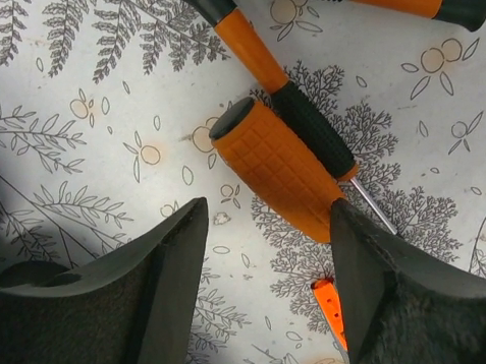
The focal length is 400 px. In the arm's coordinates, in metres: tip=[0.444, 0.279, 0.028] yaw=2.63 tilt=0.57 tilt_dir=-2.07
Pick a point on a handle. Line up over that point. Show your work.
Handle: pixel (258, 145)
Where the gripper would land: (267, 204)
Offset right in the picture ≈ -0.003 m
Offset up in the picture ≈ 0.024 m
Picture right, in the arm's axes = (cos(yaw), sin(yaw)) = (cos(2.63), sin(2.63)) = (-0.872, 0.490)
Picture up, in the arm's axes = (-sin(yaw), cos(yaw)) = (-0.490, -0.872)
Move = offset right · picture right + offset up · picture up = -0.003 · (-0.872, 0.490) + 0.024 · (-0.490, -0.872) = (-0.009, -0.022) m
Goal = tip + move = (0.444, 0.279) + (-0.009, -0.022) = (0.435, 0.257) m
Length of the move = √((-0.009)² + (-0.022)²) = 0.024 m
Lined up before moving (within 0.02 m)? 0.024 ≥ 0.02, so no
